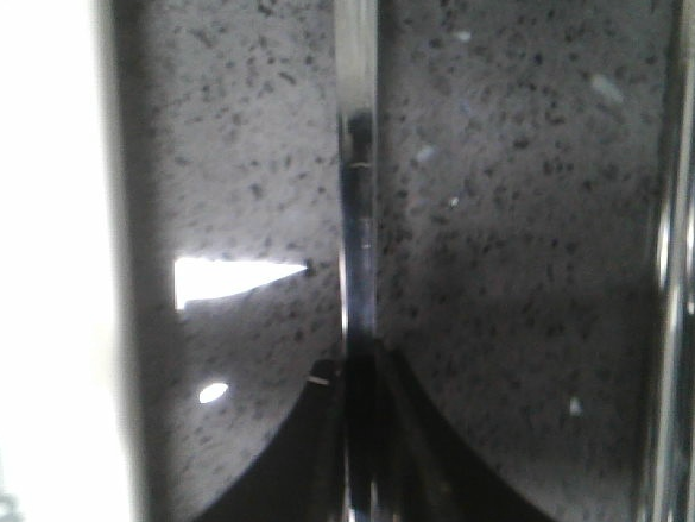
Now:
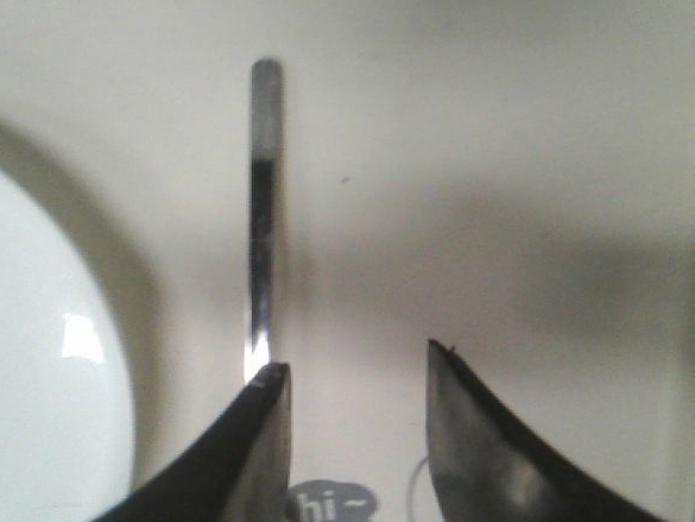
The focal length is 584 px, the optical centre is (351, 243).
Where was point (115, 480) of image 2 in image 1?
out of view
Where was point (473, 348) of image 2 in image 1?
out of view
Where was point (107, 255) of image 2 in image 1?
out of view
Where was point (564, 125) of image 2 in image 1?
out of view
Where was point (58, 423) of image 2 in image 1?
out of view
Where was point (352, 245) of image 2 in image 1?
out of view
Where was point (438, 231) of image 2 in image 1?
out of view
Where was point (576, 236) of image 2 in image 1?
out of view
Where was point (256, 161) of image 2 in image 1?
out of view
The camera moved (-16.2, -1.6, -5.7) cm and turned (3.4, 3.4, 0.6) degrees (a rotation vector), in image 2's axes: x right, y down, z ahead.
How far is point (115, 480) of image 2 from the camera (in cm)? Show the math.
In image 1: out of view, so can't triangulate
Estimated depth ≈ 17.8 cm
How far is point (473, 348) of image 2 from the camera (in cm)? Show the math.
In image 1: out of view, so can't triangulate
Estimated depth ≈ 18.5 cm
